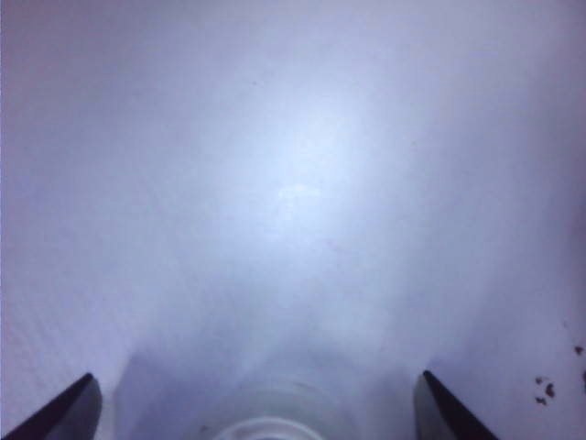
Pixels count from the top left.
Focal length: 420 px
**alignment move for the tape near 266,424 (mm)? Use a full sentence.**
The horizontal and vertical correction to target the tape near 266,424 is 1 mm to the right and 18 mm down.

